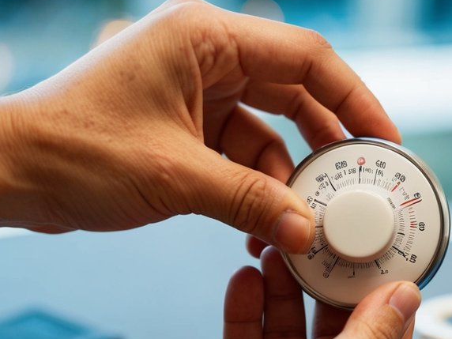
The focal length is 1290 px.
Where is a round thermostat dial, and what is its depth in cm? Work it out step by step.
Location: (369, 220)
Opposite edges: (344, 306), (389, 141)
Size in the image = sqrt((389 - 344)^2 + (306 - 141)^2) = 171 px
Real size ≈ 7.8 cm
Depth = focal length * real size / size in the image = 1290 * 7.8 / 171 = 58.8 cm
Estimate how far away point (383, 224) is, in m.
0.575
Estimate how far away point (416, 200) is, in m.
0.589
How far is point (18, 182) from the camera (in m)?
0.579
